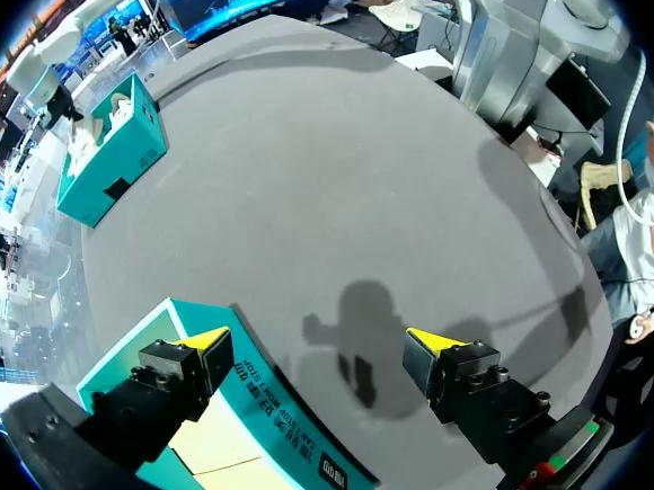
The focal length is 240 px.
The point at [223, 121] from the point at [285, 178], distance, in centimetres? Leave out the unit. 23.4
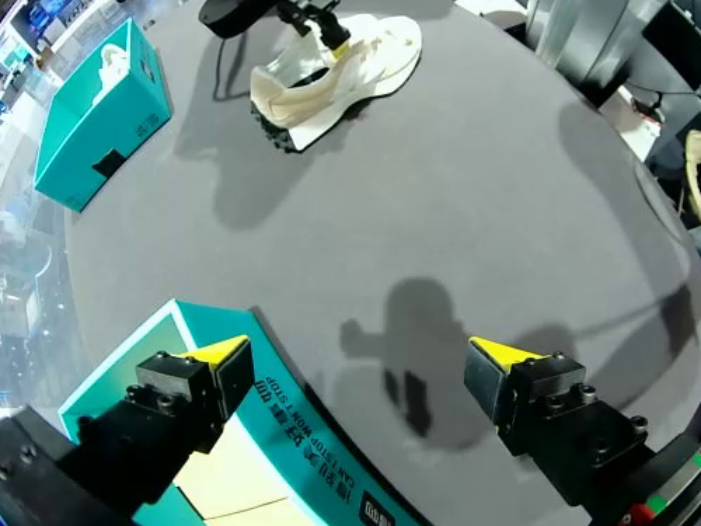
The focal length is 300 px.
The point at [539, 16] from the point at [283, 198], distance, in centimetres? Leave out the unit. 87.2
